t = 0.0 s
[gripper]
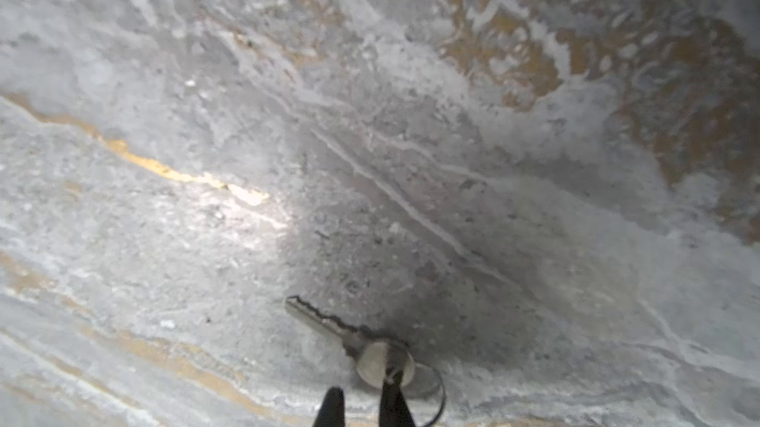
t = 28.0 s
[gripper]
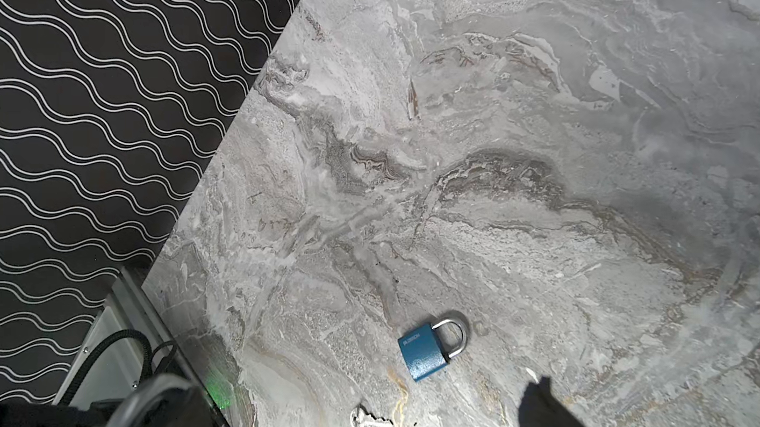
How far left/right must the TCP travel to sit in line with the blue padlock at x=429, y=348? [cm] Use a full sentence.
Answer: Lining my fingers up with the blue padlock at x=429, y=348 takes a sideways move of 6.1 cm right.
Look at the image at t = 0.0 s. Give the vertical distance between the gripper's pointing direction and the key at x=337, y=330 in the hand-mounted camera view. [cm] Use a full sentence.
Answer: Relative to where the jaws point in the wrist view, the key at x=337, y=330 is 1.3 cm up.
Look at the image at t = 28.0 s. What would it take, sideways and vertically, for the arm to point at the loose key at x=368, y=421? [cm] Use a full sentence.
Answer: To center the loose key at x=368, y=421 on the tool axis, the gripper moves 0.7 cm right and 23.7 cm down.
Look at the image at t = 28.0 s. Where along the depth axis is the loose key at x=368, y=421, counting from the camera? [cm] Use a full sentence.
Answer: The distance between the lens and the loose key at x=368, y=421 is 33.9 cm.
